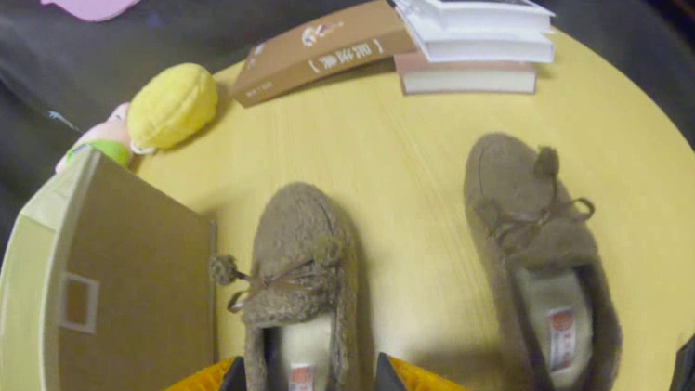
distance the spot at column 177, row 122 and the yellow plush toy at pixel column 170, row 105
Use metres. A rough figure will do.
0.03
How much distance separates the camera from the yellow plush toy at pixel column 170, row 105 (metres)? A rough figure will do.
0.38
Estimate the distance from the camera to the yellow round table at pixel column 417, row 130. Use metres. A rough figure will do.
0.32
Can you tell if the brown book at pixel column 319, row 46 is more than 0.8 metres away from the camera? Return a boolean.
false
Can you tell how far the storage box at pixel column 110, row 297 is from the camera (metres)? A rough figure will do.
0.15
Compute the depth difference, the spot at column 226, row 356 minus the spot at column 467, row 356. Use metres. A rough figure will do.
0.04
Along the viewing direction, how far away is the spot at column 187, row 370 (metres)? A rough figure will do.
0.19
